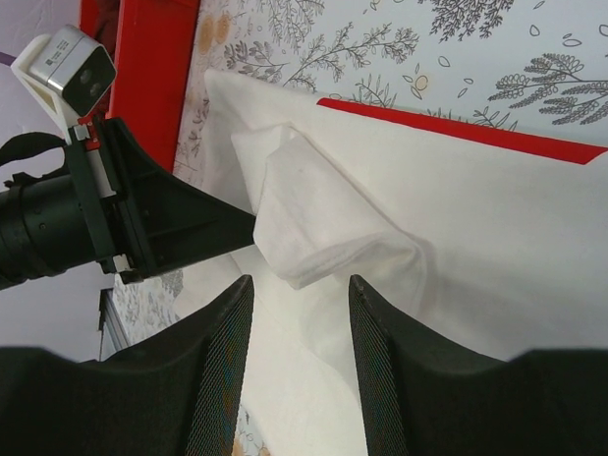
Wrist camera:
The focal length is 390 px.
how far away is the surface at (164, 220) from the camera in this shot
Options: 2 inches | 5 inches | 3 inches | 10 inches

10 inches

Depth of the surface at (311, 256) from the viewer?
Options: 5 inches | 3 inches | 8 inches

8 inches

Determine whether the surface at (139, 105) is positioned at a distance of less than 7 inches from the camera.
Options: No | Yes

No

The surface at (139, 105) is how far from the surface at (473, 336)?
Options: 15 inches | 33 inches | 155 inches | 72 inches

15 inches

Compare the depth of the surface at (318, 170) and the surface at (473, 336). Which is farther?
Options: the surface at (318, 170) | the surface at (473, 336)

the surface at (318, 170)

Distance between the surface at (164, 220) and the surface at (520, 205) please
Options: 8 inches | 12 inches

8 inches

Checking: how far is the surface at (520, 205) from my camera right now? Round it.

6 inches

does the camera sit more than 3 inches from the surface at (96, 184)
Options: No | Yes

Yes

